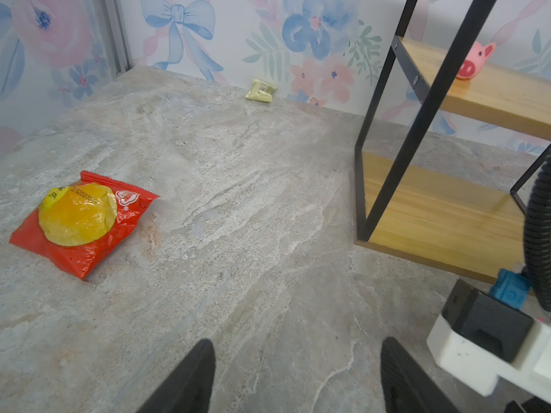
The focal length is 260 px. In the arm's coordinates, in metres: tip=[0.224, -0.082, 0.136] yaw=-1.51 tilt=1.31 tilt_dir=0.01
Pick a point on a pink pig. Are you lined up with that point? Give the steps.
Pink pig: at (484, 52)
Going straight down, the gripper lands: below the picture
Offset right in the picture ≈ 0.153 m
Offset up in the picture ≈ 0.211 m
Picture right, in the arm's axes = (cos(yaw), sin(yaw)) = (cos(-1.51), sin(-1.51)) = (0.061, -0.998)
Picture up, in the arm's axes = (-sin(yaw), cos(yaw)) = (0.998, 0.061)
Move = offset right × picture right + offset up × picture up = 0.153 × (0.061, -0.998) + 0.211 × (0.998, 0.061) = (0.220, -0.140) m
Goal = tip + move = (0.224, -0.082) + (0.220, -0.140) = (0.444, -0.222) m
Distance to move = √(0.220² + (-0.140)²) = 0.261 m
Lined up (within 0.02 m)? 0.261 ≥ 0.02, so no
